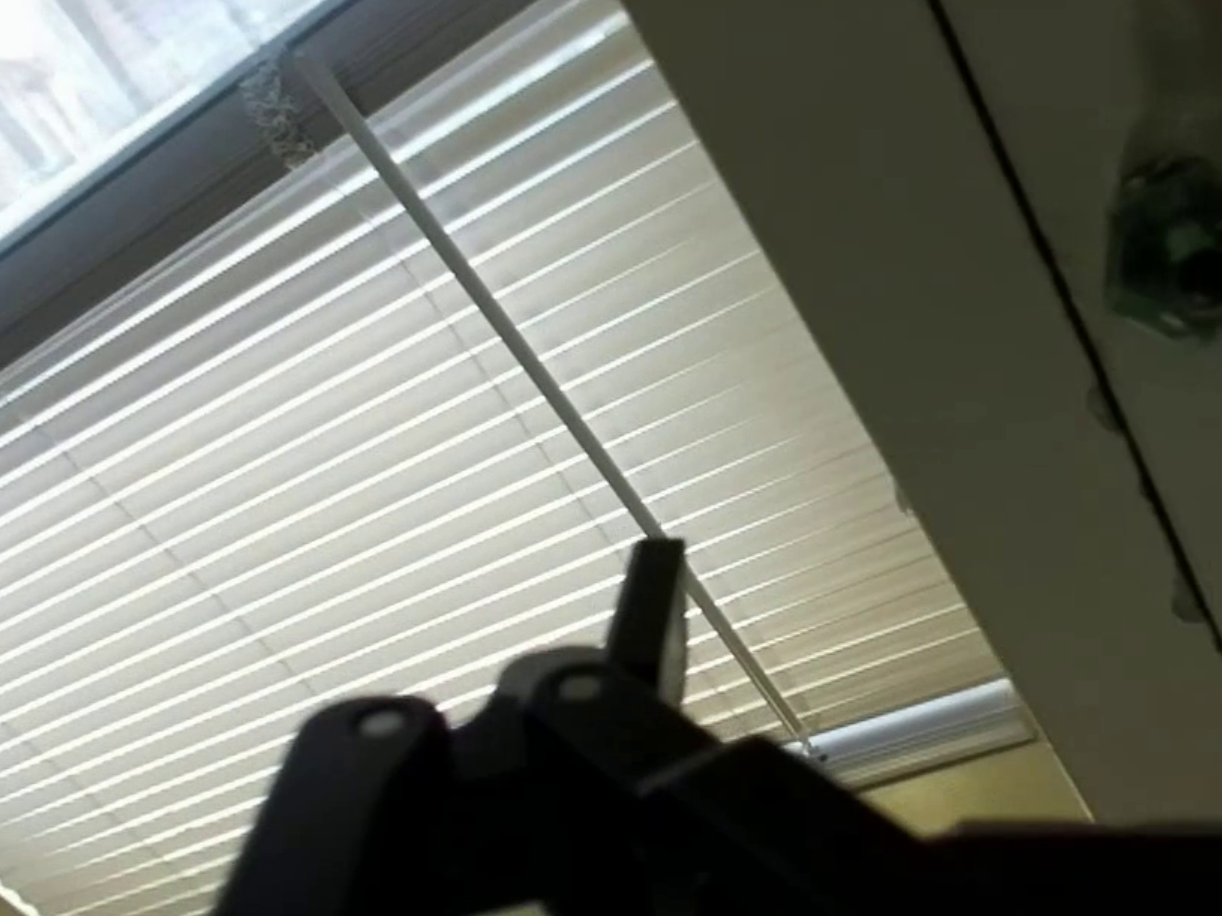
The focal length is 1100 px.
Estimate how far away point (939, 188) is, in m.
0.197
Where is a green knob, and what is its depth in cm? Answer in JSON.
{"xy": [1200, 230], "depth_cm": 16.9}
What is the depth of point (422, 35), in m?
0.506
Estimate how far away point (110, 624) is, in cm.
71.7
